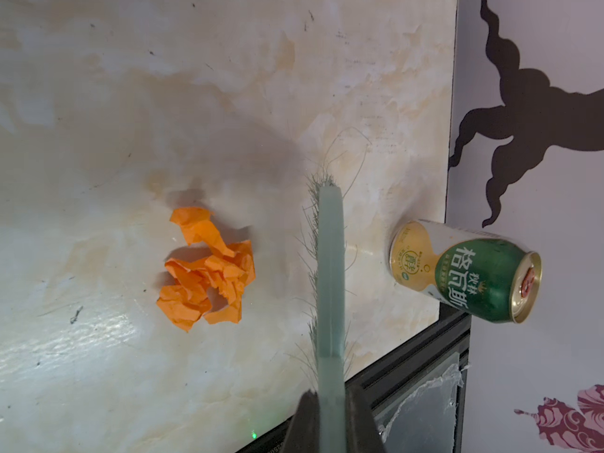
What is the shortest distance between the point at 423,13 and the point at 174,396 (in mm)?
345

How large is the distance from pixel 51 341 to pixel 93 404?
0.042 meters

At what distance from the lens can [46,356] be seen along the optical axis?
0.555 feet

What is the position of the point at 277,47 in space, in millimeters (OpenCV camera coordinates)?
(-15, -108, 207)

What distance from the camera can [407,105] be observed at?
11.20 inches

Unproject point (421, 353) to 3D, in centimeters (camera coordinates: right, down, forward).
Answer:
(14.2, 14.1, 36.4)

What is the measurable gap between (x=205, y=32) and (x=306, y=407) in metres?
0.184

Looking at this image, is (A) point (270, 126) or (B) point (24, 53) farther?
(A) point (270, 126)

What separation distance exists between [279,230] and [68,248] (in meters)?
0.117

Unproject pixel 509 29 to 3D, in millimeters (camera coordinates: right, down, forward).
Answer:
(228, -202, 326)

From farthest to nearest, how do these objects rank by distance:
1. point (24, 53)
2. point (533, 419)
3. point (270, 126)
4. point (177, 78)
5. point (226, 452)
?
point (533, 419) > point (226, 452) > point (270, 126) > point (177, 78) > point (24, 53)

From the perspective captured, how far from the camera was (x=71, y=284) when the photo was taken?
17.0cm

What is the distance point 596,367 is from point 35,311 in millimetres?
475

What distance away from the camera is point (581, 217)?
30.0 centimetres

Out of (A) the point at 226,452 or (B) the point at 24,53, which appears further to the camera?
(A) the point at 226,452

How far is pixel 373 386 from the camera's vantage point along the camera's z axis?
12.60 inches

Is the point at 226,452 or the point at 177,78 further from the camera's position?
the point at 226,452

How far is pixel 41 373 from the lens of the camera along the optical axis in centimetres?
16.9

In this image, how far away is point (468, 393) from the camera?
45.0 cm

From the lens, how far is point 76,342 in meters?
0.175

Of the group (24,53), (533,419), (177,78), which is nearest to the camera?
(24,53)

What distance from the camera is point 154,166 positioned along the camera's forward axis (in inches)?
7.10
